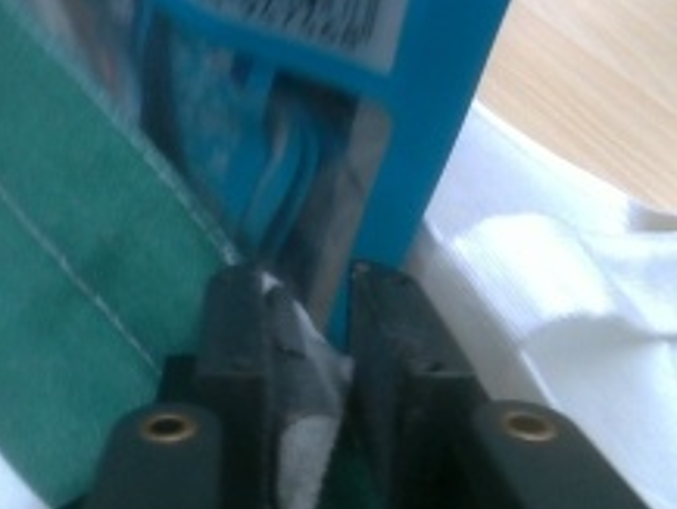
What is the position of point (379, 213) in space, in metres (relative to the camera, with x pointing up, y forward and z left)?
(0.007, 0.122, -0.007)

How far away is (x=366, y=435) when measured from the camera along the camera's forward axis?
0.09m

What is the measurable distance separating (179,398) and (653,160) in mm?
326

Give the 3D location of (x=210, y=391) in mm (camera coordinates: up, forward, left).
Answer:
(-15, 75, 14)

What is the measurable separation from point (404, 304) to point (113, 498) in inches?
1.90

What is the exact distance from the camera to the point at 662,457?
0.24 metres

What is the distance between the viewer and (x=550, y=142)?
13.66 inches

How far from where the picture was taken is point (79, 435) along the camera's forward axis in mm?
126

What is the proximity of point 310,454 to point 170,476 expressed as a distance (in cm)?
2.7

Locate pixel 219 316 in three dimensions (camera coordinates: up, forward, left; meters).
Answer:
(-0.008, 0.088, 0.016)

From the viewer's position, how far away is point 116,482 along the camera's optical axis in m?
0.06

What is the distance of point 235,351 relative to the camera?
0.08m

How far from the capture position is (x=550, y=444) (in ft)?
0.23

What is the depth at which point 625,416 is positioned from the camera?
0.24m

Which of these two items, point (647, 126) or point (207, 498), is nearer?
point (207, 498)

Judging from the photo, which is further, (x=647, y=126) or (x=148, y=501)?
(x=647, y=126)

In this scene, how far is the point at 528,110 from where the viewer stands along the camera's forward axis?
1.177ft

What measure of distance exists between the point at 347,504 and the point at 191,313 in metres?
0.04

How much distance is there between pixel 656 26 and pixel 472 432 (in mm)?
422
